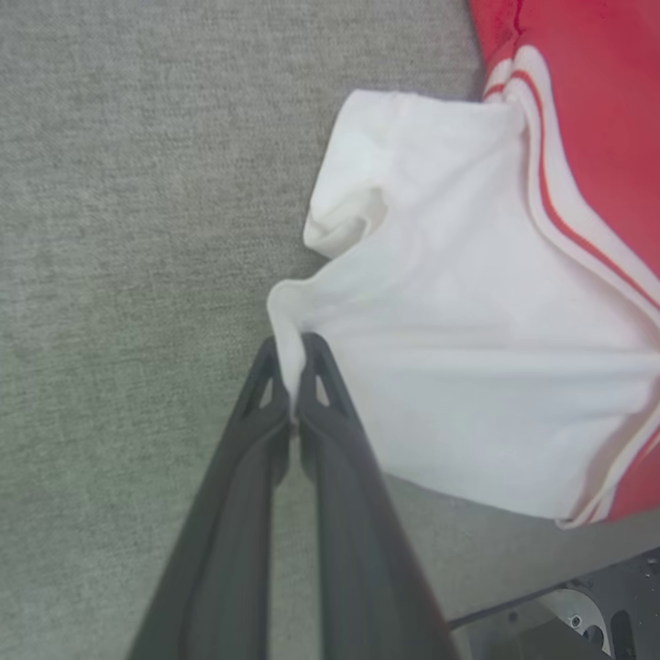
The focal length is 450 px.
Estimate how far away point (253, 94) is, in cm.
12.1
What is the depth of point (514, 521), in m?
0.15
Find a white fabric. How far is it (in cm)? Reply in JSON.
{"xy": [500, 356], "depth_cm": 12.8}
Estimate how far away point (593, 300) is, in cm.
13.8
